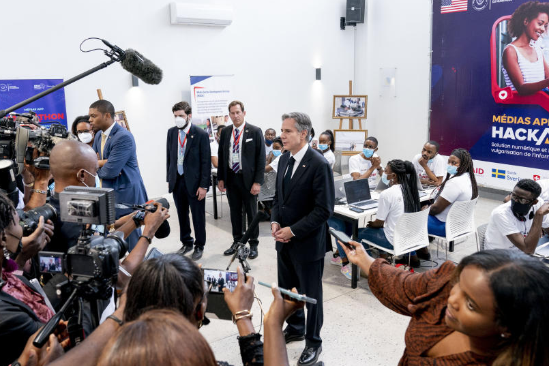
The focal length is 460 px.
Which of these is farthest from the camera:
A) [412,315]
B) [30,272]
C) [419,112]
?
[419,112]

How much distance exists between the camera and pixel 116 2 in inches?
275

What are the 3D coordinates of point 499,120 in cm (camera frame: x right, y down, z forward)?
(369, -103, 748)

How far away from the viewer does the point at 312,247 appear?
3.10 m

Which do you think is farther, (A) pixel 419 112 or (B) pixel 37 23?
(A) pixel 419 112

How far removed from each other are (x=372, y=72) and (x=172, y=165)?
19.3 ft

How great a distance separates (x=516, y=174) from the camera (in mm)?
7325

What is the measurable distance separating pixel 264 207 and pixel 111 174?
2441 millimetres

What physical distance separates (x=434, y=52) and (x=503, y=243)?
18.7 feet

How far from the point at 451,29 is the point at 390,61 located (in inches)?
60.2

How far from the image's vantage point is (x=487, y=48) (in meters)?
7.47

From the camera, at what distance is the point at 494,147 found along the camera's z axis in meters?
7.58

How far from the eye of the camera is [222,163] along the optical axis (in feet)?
17.6

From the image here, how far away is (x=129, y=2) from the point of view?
7090 millimetres

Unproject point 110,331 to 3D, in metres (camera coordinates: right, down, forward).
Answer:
(-0.46, 0.42, 1.33)

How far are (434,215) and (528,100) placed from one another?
11.7 ft

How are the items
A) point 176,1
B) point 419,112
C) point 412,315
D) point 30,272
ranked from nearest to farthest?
point 412,315 < point 30,272 < point 176,1 < point 419,112

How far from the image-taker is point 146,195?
4.91 m

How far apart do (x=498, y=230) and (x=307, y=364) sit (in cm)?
177

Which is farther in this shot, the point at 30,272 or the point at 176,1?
the point at 176,1

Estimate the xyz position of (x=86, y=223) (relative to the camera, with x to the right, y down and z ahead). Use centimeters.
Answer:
(-64, 14, 160)

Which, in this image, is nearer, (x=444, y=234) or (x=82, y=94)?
(x=444, y=234)

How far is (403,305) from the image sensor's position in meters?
1.59
